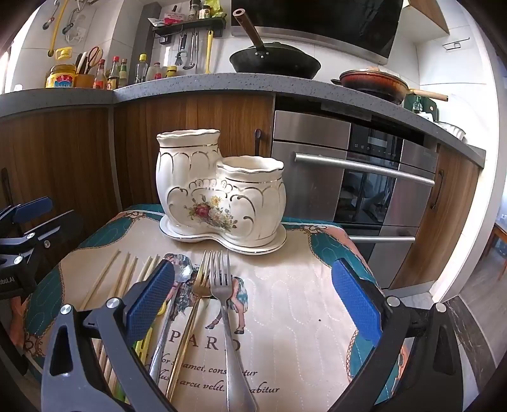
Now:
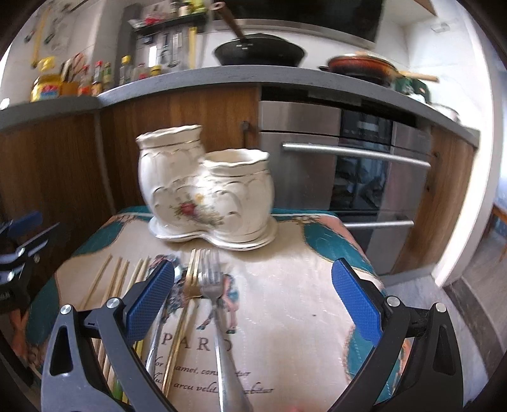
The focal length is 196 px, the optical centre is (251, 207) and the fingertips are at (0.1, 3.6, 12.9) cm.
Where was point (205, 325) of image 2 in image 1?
[214, 324]
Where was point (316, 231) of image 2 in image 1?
[322, 241]
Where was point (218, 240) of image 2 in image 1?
[229, 243]
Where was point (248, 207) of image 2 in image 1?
[261, 213]
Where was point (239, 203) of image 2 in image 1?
[253, 209]
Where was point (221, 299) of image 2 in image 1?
[230, 300]
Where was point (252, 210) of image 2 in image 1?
[265, 216]
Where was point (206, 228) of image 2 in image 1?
[218, 231]
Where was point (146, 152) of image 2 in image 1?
[164, 151]
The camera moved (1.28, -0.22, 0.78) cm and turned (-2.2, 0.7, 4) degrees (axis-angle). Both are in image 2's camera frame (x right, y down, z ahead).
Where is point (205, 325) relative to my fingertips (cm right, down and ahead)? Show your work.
Same point in image 1: (214, 324)
Lens distortion: too large to triangulate
Depth by eye ~ 15.0 cm
Right of the camera ~ -4.1 cm
Down from the camera ~ 10.6 cm
Offset = (right, down, depth) - fingertips = (-4.1, 10.6, 15.0) - (0.1, 3.6, 12.9) = (-4.2, 7.0, 2.1) cm
If I closed now, would that point be between the fingertips? no
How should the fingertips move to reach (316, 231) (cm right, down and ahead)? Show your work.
Same point in image 1: (322, 241)
Lens distortion: small
With the camera's turn undone = (322, 241) rotated by (2.2, -0.7, -4) degrees = (321, 228)
Parallax in x = 321 - 316 = 5 px, too small to triangulate
Depth by eye ~ 28.3 cm
Right of the camera ~ 9.9 cm
Down from the camera ~ 3.6 cm
Offset = (right, down, depth) - fingertips = (9.9, 3.6, 28.3) - (0.1, 3.6, 12.9) = (9.8, 0.0, 15.4) cm
If I closed now, would that point be between the fingertips? no
